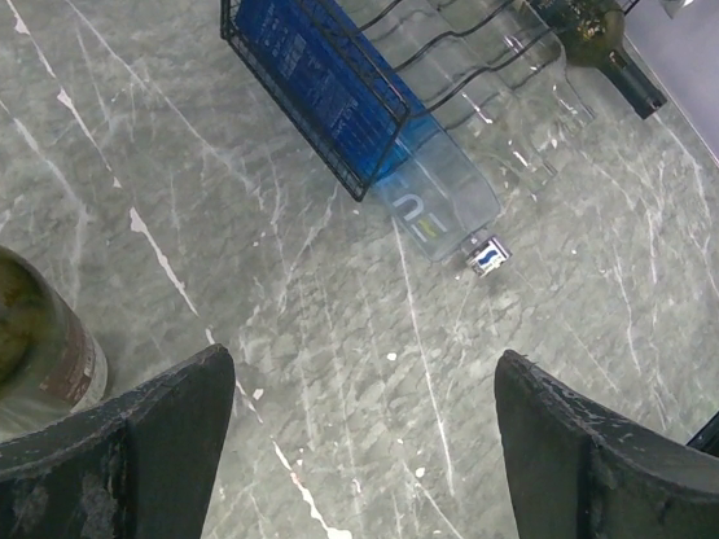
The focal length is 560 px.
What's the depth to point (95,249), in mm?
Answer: 431 mm
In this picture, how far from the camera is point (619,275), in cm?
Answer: 55.3 cm
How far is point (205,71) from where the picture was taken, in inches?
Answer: 19.9 in
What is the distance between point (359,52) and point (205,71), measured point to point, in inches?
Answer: 5.5 in
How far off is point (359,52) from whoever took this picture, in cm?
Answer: 47.1 cm
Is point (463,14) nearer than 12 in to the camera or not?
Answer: nope
